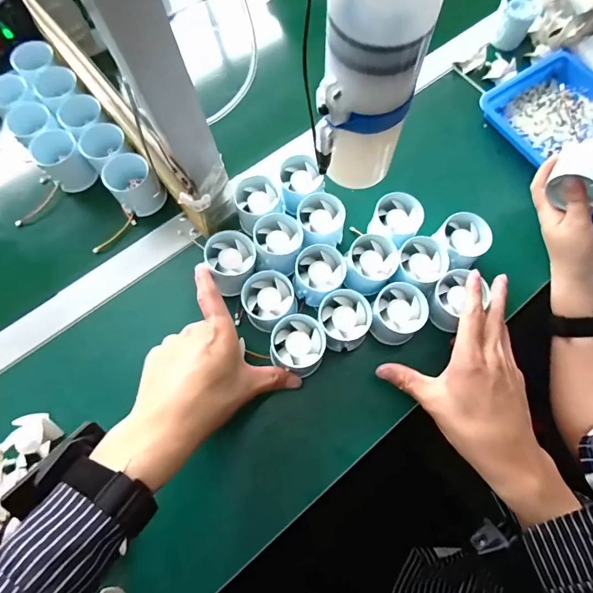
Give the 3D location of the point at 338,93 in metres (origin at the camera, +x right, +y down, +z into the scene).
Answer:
(0.023, -0.111, 0.199)

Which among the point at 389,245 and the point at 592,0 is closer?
the point at 389,245

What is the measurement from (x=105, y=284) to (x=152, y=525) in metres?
0.276

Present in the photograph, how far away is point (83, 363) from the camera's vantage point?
47.0cm

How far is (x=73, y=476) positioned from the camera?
26.7 centimetres

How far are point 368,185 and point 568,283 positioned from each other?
0.276m

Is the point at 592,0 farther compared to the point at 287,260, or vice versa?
the point at 592,0

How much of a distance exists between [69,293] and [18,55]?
0.320 meters

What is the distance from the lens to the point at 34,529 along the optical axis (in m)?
0.238

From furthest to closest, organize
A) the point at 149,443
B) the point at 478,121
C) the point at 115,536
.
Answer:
1. the point at 478,121
2. the point at 149,443
3. the point at 115,536

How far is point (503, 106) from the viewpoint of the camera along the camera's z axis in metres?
0.494

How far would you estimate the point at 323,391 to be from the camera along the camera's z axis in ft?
1.297

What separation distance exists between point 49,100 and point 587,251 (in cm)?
65.4

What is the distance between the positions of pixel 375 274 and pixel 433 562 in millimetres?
368

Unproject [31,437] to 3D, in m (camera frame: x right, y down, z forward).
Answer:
(-0.254, 0.135, 0.391)

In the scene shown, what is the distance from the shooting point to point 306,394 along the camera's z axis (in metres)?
0.396

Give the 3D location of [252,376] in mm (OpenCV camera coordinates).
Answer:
(-38, 72, 350)

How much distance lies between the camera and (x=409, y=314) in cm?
38.0

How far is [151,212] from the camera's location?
1.523ft

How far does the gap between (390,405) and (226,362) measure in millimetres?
178

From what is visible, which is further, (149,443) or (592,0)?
(592,0)

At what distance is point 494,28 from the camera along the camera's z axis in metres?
0.513

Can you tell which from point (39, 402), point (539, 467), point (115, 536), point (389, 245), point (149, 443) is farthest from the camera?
point (39, 402)
